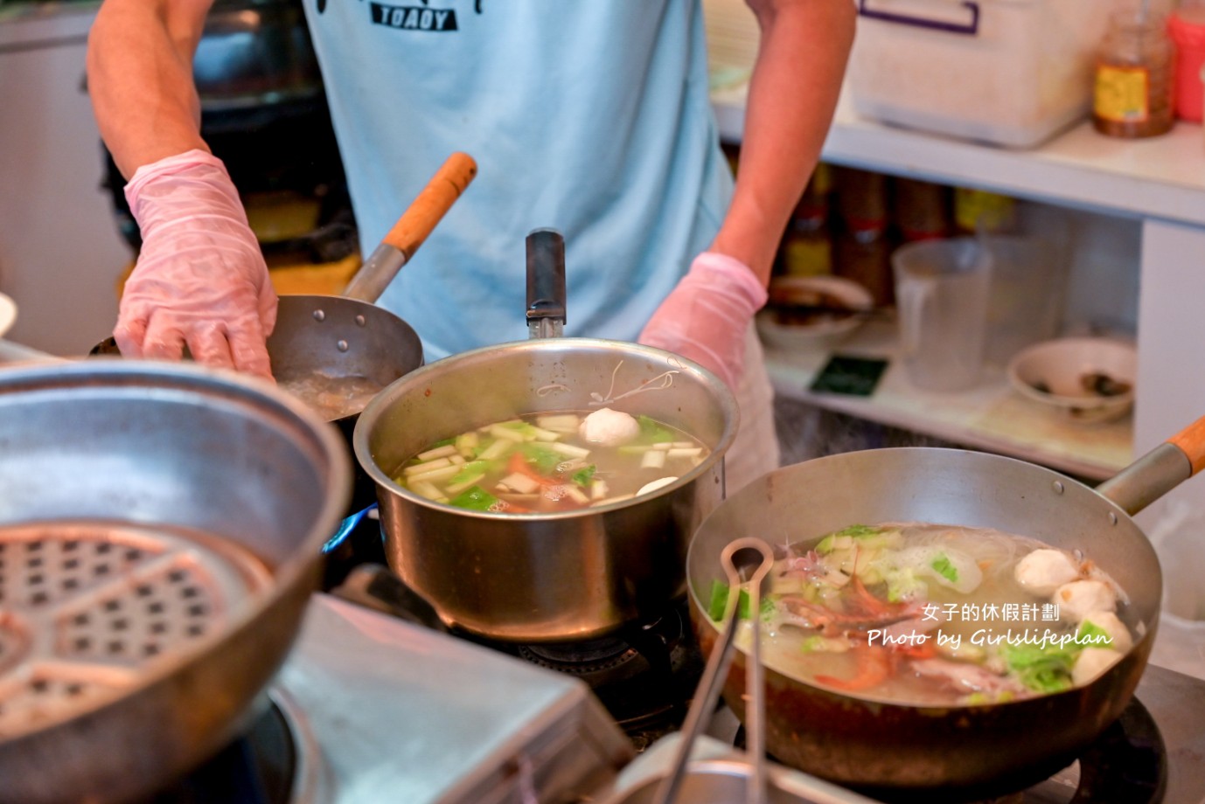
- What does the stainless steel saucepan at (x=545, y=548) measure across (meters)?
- Approx. 0.176 meters.
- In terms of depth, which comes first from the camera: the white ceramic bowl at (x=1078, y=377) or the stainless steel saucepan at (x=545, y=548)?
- The stainless steel saucepan.
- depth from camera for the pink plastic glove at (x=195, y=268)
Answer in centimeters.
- Approx. 114.5 centimeters.
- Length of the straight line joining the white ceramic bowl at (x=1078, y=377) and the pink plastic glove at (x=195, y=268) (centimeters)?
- Approx. 117.7 centimeters.
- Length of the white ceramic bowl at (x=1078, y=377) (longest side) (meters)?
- Approx. 0.138 meters.
